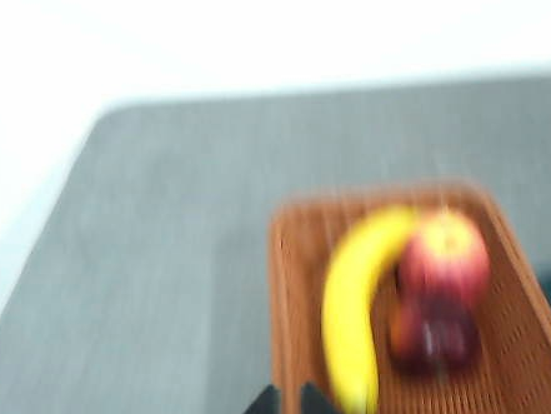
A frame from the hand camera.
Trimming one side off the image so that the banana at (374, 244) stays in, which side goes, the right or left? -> left
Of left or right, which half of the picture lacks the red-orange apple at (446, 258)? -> left
